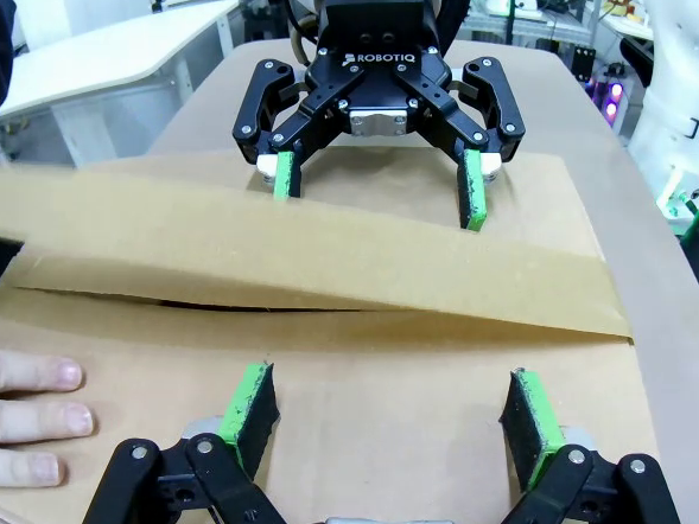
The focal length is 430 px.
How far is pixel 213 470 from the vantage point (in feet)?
0.281

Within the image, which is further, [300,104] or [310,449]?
[300,104]

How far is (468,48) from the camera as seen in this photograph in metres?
0.656

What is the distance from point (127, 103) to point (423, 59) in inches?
69.09

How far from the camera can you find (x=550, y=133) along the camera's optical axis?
465mm

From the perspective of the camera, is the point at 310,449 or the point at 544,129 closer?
the point at 310,449

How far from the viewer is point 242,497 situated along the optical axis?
78mm

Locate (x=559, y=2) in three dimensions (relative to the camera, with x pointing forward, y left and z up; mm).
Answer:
(1355, -829, 1043)

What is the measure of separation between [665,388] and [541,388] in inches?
8.65

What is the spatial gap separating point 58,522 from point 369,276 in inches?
6.23

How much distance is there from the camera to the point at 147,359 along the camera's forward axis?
0.164 metres

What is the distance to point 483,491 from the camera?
0.120 metres

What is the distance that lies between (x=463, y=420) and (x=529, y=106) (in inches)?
19.59

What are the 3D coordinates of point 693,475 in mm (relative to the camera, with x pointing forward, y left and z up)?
(194, -230, -141)

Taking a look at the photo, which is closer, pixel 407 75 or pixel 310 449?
pixel 310 449

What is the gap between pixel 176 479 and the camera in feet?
0.281

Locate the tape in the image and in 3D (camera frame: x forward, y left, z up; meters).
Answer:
(334,268), at (0.164, 0.006, -0.002)

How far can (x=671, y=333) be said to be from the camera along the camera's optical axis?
0.893ft
